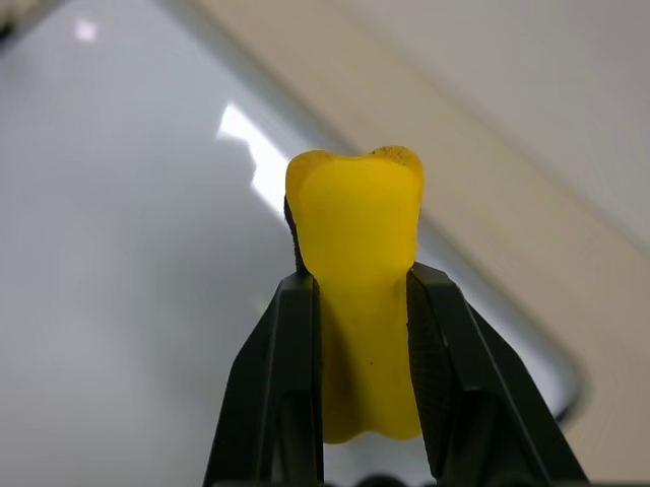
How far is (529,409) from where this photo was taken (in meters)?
0.061

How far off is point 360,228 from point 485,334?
0.112ft

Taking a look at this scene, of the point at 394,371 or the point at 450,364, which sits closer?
the point at 450,364

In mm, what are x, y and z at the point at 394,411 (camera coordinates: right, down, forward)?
(17, 39, 92)

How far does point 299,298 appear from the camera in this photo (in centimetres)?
7.7

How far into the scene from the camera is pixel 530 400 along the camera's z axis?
0.203 feet

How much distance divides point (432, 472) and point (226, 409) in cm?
4.2

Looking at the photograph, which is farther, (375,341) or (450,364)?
(375,341)

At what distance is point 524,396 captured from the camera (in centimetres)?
6.2

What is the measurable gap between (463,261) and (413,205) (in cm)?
6.6

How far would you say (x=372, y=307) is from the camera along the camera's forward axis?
9.1cm

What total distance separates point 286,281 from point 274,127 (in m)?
0.077

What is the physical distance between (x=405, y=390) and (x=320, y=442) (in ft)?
0.097

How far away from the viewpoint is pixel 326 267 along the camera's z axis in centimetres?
9.0

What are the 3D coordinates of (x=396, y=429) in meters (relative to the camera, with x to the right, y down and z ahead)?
(0.018, 0.043, 0.093)

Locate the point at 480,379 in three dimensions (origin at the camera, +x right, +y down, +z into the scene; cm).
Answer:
(2.5, 2.2, 6.3)

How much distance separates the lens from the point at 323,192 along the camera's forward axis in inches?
3.53

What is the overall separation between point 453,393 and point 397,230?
3.8 cm

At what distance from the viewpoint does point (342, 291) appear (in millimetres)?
90

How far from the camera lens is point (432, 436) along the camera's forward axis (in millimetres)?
75
